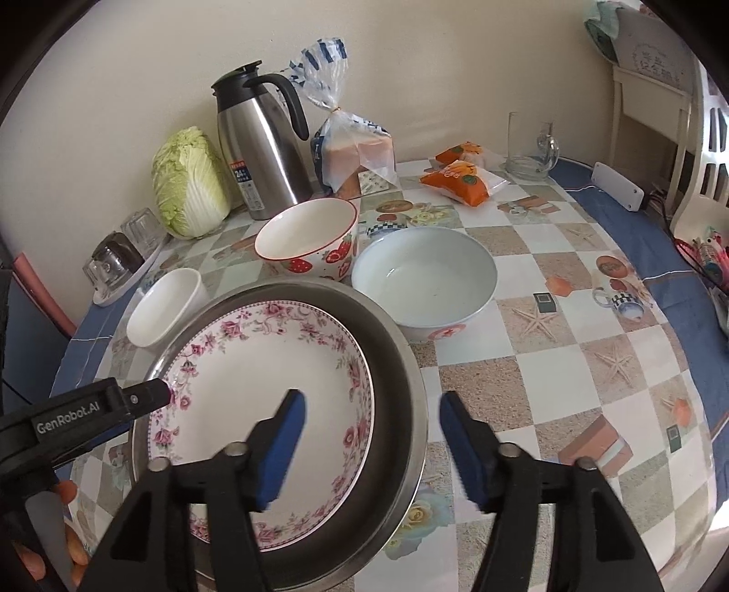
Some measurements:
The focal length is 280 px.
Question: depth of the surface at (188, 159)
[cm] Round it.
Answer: about 33 cm

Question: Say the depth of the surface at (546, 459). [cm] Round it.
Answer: about 15 cm

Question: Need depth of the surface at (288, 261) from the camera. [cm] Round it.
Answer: about 24 cm

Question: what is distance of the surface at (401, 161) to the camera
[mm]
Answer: about 489 mm

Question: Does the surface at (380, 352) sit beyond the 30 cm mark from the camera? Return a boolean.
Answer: false

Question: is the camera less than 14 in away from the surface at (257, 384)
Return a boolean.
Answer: true

